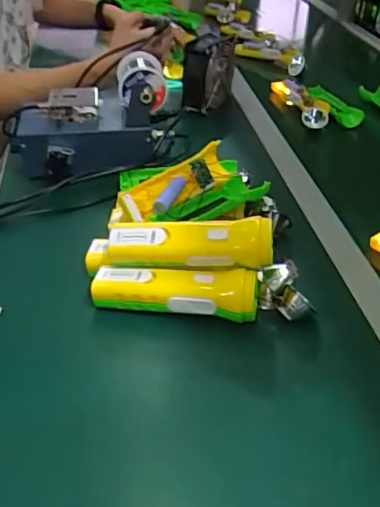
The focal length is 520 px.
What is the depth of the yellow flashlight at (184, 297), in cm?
51.9
